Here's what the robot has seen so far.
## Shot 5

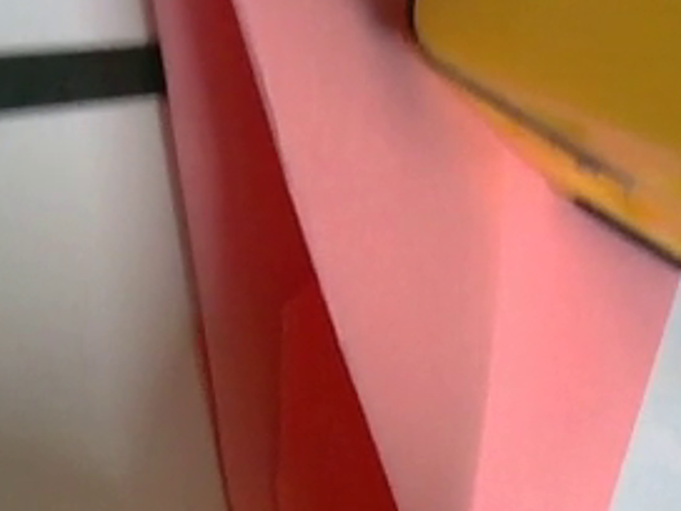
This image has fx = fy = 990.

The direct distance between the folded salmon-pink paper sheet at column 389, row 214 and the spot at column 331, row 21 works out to 2 cm.
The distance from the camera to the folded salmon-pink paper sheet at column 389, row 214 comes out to 9 cm.
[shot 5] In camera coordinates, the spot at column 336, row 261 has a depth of 8 cm.
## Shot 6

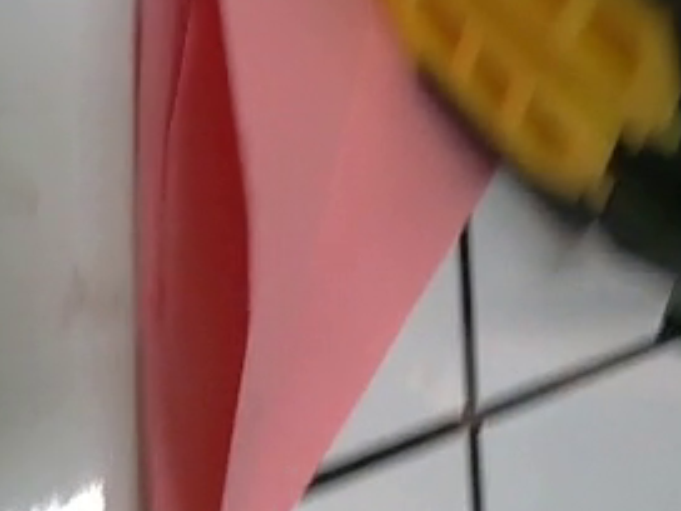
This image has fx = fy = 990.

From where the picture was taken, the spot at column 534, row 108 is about 15 cm away.
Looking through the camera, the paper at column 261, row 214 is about 15 cm away.
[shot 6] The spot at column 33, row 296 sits 12 cm from the camera.
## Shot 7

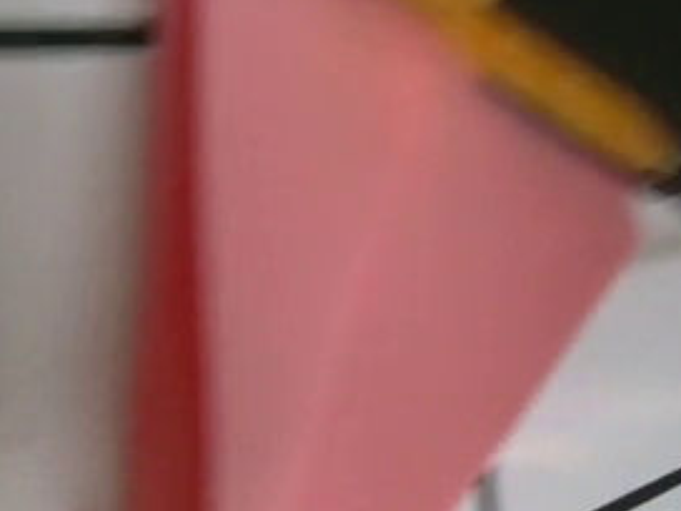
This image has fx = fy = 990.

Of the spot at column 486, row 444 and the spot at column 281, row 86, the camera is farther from the spot at column 486, row 444.
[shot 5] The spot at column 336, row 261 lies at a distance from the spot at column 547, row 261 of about 4 cm.
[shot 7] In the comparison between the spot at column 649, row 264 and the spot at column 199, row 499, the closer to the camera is the spot at column 199, row 499.
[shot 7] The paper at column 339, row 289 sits 16 cm from the camera.
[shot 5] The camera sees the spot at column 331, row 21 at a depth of 8 cm.
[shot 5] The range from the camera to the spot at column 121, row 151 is 7 cm.
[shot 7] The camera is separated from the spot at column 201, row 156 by 15 cm.
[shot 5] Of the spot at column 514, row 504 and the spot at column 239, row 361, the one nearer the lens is the spot at column 239, row 361.
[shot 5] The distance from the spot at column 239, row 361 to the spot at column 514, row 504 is 5 cm.
